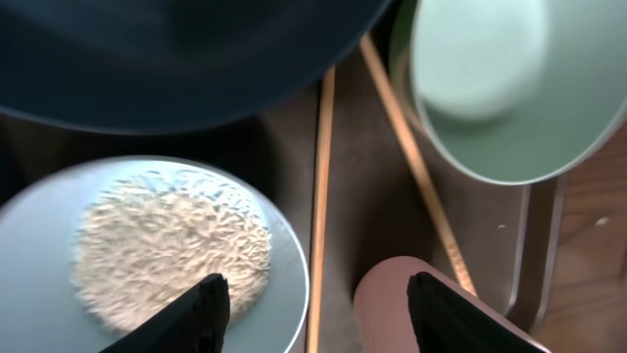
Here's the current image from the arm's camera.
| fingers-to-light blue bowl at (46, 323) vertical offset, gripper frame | 4.0 cm down |
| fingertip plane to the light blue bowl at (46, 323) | 2.0 cm |
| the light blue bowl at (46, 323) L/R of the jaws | left |
